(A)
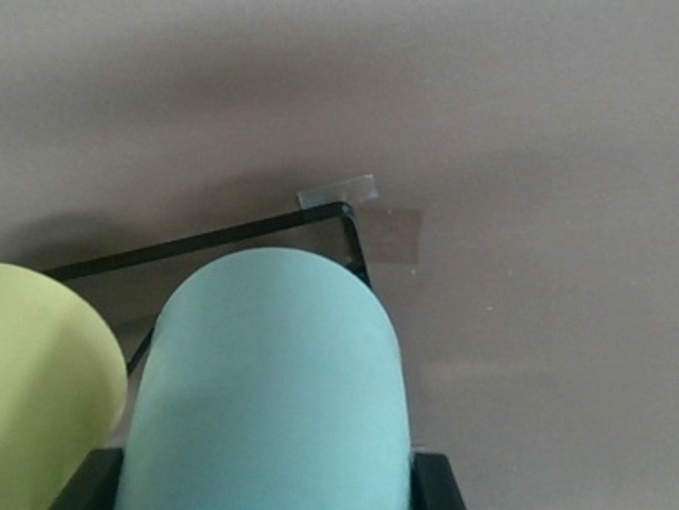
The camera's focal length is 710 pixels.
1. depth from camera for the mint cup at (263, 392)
147 mm
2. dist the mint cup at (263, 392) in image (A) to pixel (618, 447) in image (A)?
238 mm
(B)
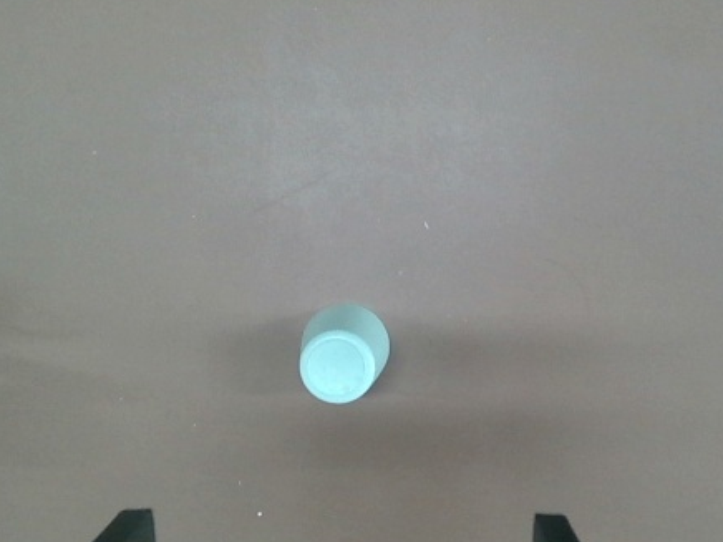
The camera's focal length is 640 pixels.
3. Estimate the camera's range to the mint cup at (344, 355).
473 mm
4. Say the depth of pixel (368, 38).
536 mm
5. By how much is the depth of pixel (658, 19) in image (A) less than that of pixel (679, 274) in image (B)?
283 mm
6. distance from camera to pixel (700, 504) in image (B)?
553 mm
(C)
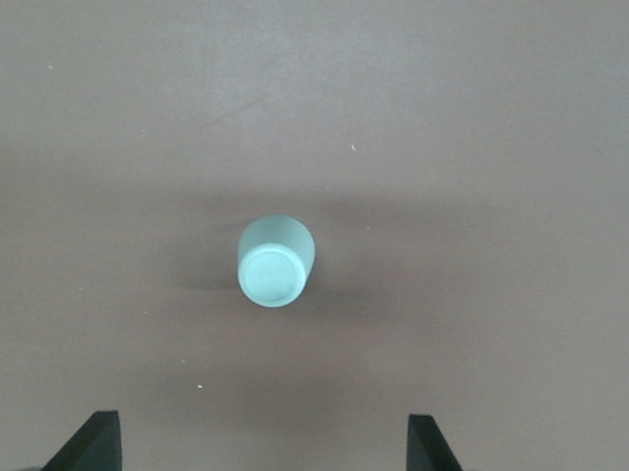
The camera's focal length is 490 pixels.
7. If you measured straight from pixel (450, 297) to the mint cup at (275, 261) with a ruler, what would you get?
204 mm
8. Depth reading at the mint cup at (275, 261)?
401 mm
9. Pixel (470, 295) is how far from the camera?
502 mm
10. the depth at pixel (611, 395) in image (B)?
549 mm
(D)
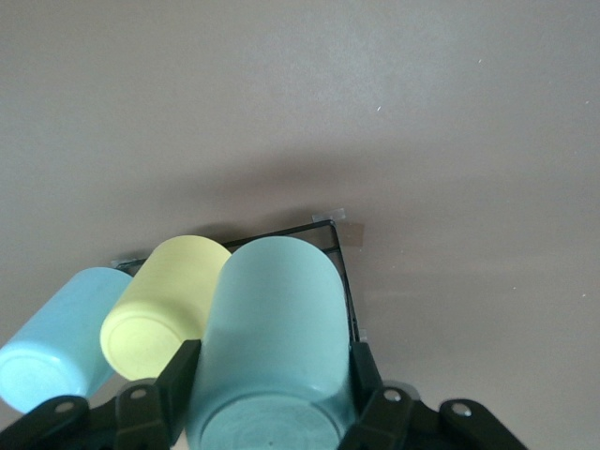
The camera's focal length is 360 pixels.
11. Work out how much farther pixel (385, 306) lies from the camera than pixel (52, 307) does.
123 mm
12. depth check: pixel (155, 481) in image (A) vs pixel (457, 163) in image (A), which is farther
pixel (457, 163) in image (A)
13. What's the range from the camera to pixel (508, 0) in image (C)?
437 mm
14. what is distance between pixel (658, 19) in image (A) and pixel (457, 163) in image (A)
88 mm
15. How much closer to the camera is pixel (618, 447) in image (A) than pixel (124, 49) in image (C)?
110 mm
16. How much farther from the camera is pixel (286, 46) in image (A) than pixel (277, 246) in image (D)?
63 mm
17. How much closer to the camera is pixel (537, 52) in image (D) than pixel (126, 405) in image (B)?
281 mm
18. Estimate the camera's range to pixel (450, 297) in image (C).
502 mm
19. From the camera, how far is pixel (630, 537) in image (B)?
560 mm
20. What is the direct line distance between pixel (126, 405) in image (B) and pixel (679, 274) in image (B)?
496 mm
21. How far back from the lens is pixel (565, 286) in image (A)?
295 mm
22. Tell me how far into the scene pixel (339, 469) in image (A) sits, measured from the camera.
134 mm
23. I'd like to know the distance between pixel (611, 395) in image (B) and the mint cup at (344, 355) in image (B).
249 mm
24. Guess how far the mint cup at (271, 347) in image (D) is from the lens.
131 mm
